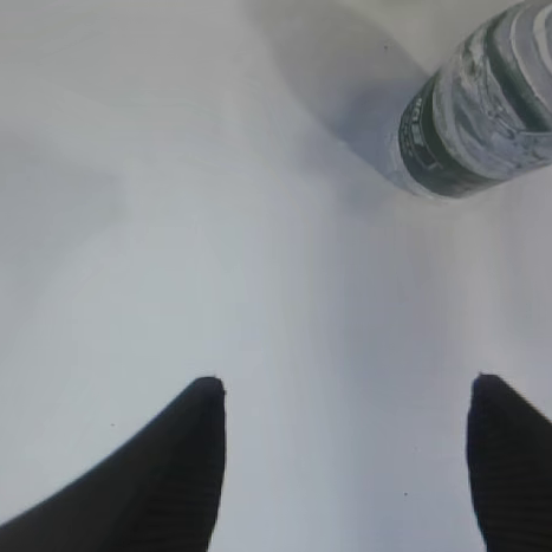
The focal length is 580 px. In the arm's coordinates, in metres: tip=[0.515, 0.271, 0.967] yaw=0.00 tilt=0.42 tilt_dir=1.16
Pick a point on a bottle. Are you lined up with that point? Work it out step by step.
Bottle: pixel (545, 71)
Going straight down, the gripper lands at: (279, 331)
Gap right in the picture ≈ 0.069 m
Gap up in the picture ≈ 0.092 m
Picture right, in the arm's axes = (cos(yaw), sin(yaw)) = (cos(0.00), sin(0.00)) = (1.000, 0.000)
Picture up, in the arm's axes = (-sin(yaw), cos(yaw)) = (0.000, 1.000)
Move = gap right * picture right + gap up * picture up = 0.069 * (1.000, 0.000) + 0.092 * (0.000, 1.000) = (0.069, 0.092) m
New position = tip + move = (0.515, 0.271) + (0.069, 0.092) = (0.584, 0.363) m
Distance to move = sqrt(0.069^2 + 0.092^2) = 0.115 m
Lined up (within 0.02 m)? 0.115 >= 0.02, so no
